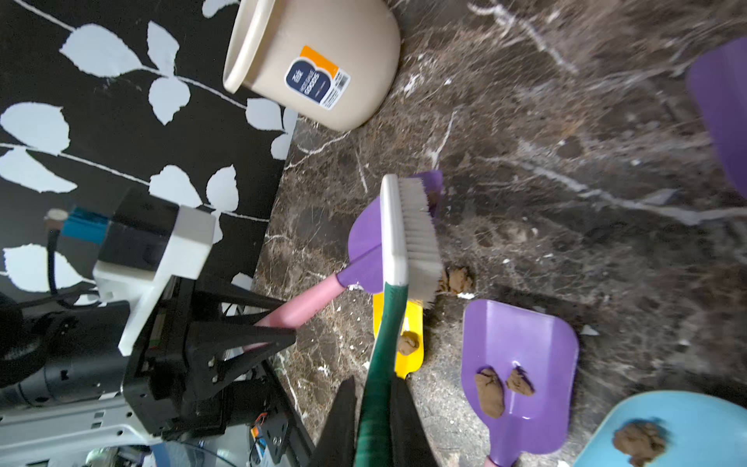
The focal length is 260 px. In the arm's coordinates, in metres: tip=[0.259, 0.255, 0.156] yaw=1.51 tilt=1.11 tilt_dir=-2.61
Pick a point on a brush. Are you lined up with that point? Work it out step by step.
Brush: at (411, 260)
Where the gripper would land if lowered vertically: (515, 373)
Error right in the picture ~ 0.004 m
Error up in the picture ~ 0.049 m
Picture right, in the arm's axes = (cos(yaw), sin(yaw)) = (cos(1.51), sin(1.51)) = (0.061, 0.998)
Picture up, in the arm's axes = (-sin(yaw), cos(yaw)) = (-0.998, 0.061)
Move = error right * picture right + error up * picture up = 0.004 * (0.061, 0.998) + 0.049 * (-0.998, 0.061) = (-0.049, 0.007) m
New position = tip + move = (0.259, 0.255) + (-0.049, 0.007) = (0.210, 0.262) m
Length of the move = sqrt((-0.049)**2 + 0.007**2) = 0.049 m
Lined up (within 0.02 m)? 0.049 >= 0.02, so no
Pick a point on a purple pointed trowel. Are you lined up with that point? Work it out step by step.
Purple pointed trowel: at (512, 336)
Where the gripper would land if lowered vertically: (515, 373)
Error right in the picture ~ 0.003 m
Error up in the picture ~ 0.022 m
Picture right, in the arm's axes = (cos(yaw), sin(yaw)) = (cos(1.51), sin(1.51)) = (0.061, 0.998)
Picture up, in the arm's axes = (-sin(yaw), cos(yaw)) = (-0.998, 0.061)
Move = error right * picture right + error up * picture up = 0.003 * (0.061, 0.998) + 0.022 * (-0.998, 0.061) = (-0.022, 0.004) m
New position = tip + move = (0.259, 0.255) + (-0.022, 0.004) = (0.237, 0.259) m
Length of the move = sqrt((-0.022)**2 + 0.004**2) = 0.022 m
Lined up (within 0.02 m)? 0.022 >= 0.02, so no
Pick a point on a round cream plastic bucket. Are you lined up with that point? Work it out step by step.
Round cream plastic bucket: at (312, 52)
Where the gripper would land if lowered vertically: (515, 373)
Error right in the picture ~ -0.113 m
Error up in the picture ~ 0.299 m
Picture right, in the arm's axes = (cos(yaw), sin(yaw)) = (cos(1.51), sin(1.51)) = (0.061, 0.998)
Picture up, in the arm's axes = (-sin(yaw), cos(yaw)) = (-0.998, 0.061)
Move = error right * picture right + error up * picture up = -0.113 * (0.061, 0.998) + 0.299 * (-0.998, 0.061) = (-0.305, -0.095) m
New position = tip + move = (0.259, 0.255) + (-0.305, -0.095) = (-0.046, 0.160) m
Length of the move = sqrt((-0.305)**2 + (-0.095)**2) = 0.319 m
Lined up (within 0.02 m)? 0.319 >= 0.02, so no
